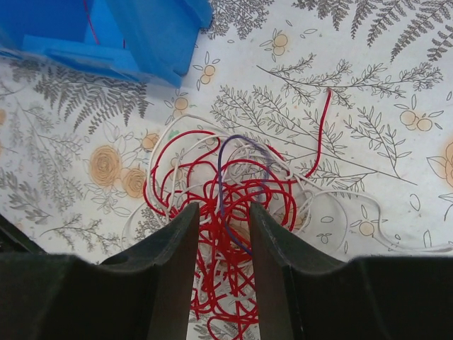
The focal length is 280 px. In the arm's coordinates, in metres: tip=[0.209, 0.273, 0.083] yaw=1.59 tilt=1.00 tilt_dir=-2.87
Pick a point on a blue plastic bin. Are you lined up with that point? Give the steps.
Blue plastic bin: pixel (41, 30)
Spot straight below the gripper: (258, 205)
Offset right in the picture ≈ -0.179 m
Offset up in the picture ≈ 0.150 m
Picture right, in the arm's axes = (cos(yaw), sin(yaw)) = (cos(1.59), sin(1.59)) = (-0.019, 1.000)
Picture up, in the arm's axes = (-sin(yaw), cos(yaw)) = (-1.000, -0.019)
Move = offset right · picture right + offset up · picture up = -0.179 · (-0.019, 1.000) + 0.150 · (-1.000, -0.019) = (-0.147, -0.182) m
Target = tip + move = (0.209, 0.273) + (-0.147, -0.182) = (0.062, 0.091) m
Length of the move = √((-0.147)² + (-0.182)²) = 0.234 m
Lined up (within 0.02 m)? 0.234 ≥ 0.02, so no
